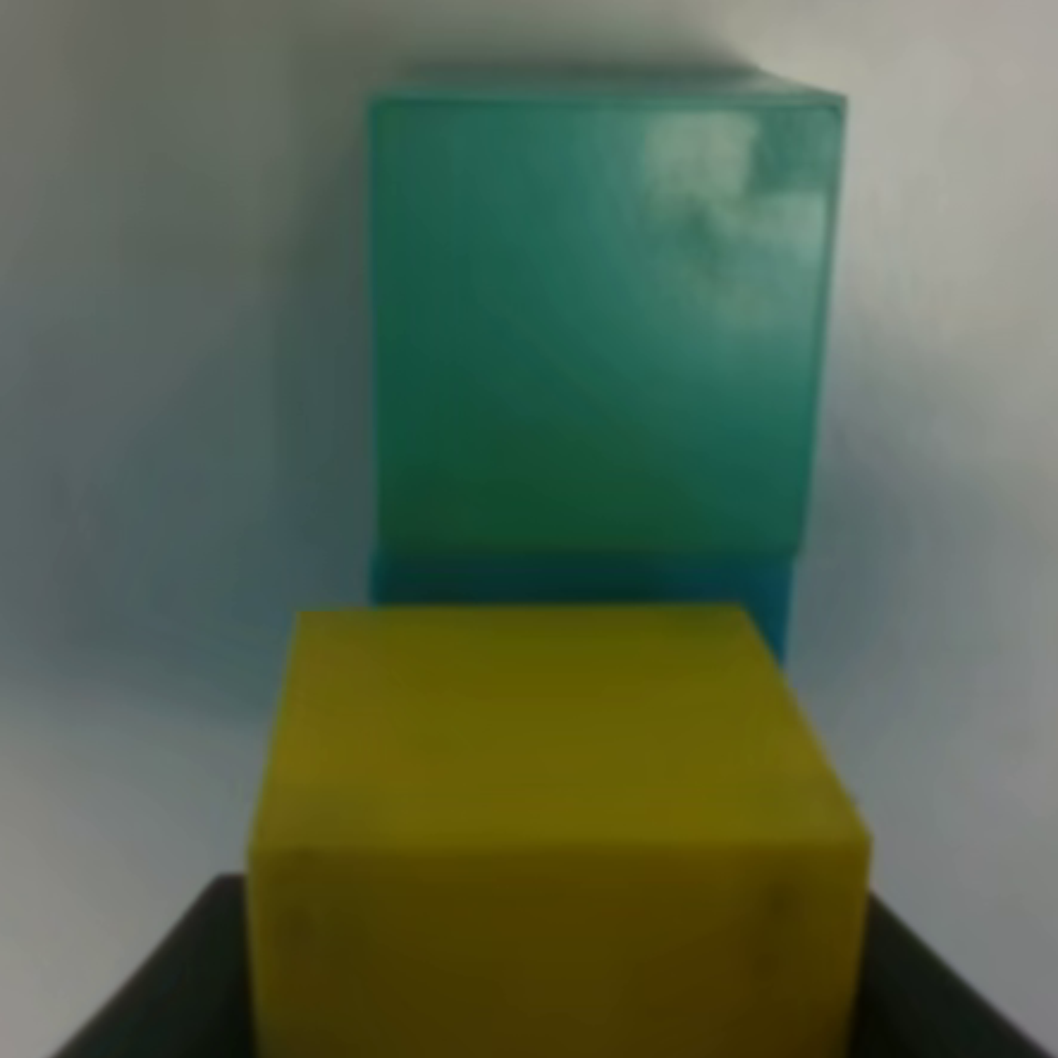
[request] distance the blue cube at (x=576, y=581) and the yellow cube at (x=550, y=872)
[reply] roughly 52 mm
